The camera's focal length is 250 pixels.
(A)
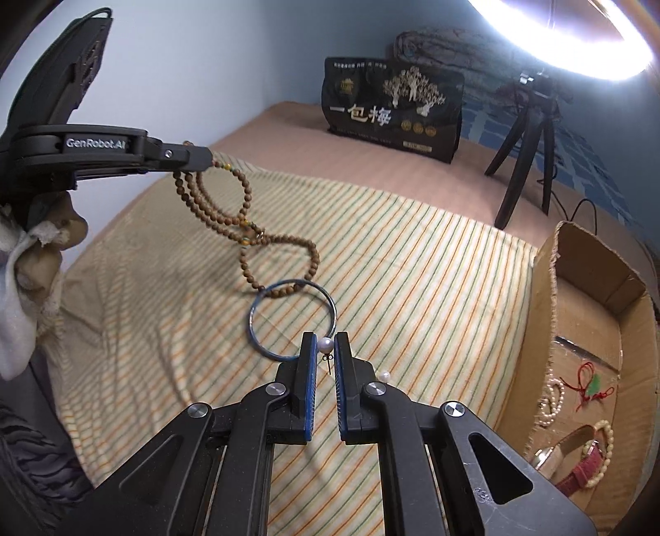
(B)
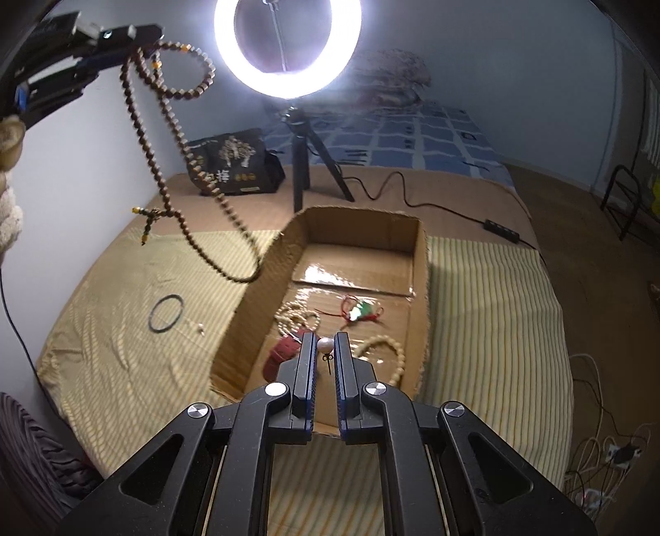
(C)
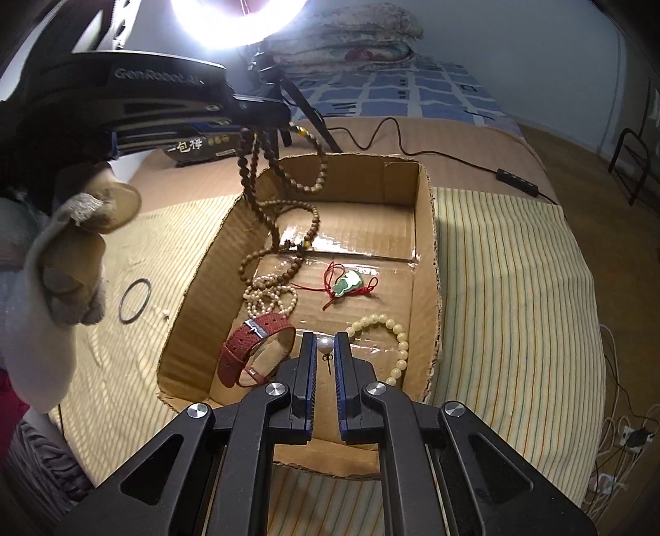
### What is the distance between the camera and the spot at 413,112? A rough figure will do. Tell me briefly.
It's 46 cm away.

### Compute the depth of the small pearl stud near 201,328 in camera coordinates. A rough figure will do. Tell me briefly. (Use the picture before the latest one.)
It's roughly 30 cm from the lens.

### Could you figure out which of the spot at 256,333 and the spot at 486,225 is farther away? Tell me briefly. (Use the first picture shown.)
Looks like the spot at 486,225.

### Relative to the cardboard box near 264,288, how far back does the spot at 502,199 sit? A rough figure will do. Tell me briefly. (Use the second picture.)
The spot at 502,199 is 14 cm farther back.

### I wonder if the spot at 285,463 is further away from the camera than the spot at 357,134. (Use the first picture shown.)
No

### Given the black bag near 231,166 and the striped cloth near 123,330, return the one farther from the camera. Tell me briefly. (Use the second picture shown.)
It's the black bag.

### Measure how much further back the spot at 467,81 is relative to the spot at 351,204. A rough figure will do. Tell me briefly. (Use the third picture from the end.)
About 37 cm.

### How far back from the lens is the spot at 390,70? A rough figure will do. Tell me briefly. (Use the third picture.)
It's about 74 cm away.

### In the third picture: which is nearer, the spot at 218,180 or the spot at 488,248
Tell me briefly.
That's the spot at 488,248.

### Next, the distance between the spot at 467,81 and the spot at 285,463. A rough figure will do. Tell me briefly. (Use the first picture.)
Approximately 116 cm.

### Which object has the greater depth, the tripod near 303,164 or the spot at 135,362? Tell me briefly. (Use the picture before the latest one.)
The farther one is the tripod near 303,164.

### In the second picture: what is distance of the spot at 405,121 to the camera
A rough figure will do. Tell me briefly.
About 85 cm from the camera.

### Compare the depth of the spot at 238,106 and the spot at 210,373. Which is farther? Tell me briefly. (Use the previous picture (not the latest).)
That's the spot at 238,106.

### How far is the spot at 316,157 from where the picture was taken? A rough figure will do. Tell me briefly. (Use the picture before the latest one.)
Somewhere near 66 cm.

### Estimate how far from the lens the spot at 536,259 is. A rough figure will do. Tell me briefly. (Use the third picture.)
That's 20 cm.

